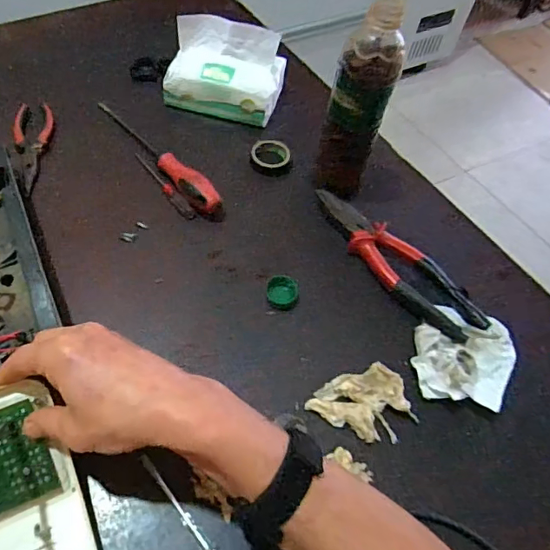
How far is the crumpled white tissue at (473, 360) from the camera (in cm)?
43.5
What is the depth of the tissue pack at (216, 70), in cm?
61.7
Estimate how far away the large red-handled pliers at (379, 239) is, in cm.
50.0
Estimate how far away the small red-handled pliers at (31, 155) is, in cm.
59.5
